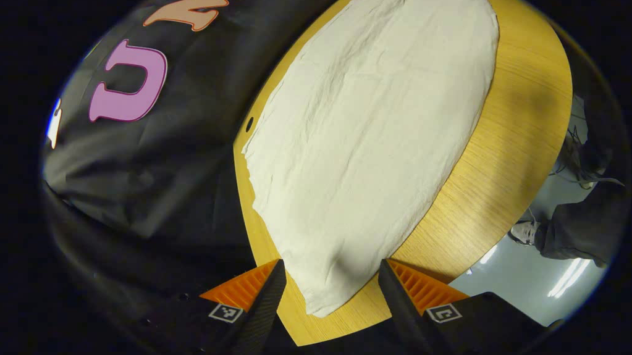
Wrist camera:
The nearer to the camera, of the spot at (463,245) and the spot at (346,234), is the spot at (463,245).
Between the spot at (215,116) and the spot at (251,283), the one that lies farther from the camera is the spot at (215,116).
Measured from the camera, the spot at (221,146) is 23.0 inches away.
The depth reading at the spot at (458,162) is 4.4 inches.
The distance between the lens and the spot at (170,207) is 19.5 inches.
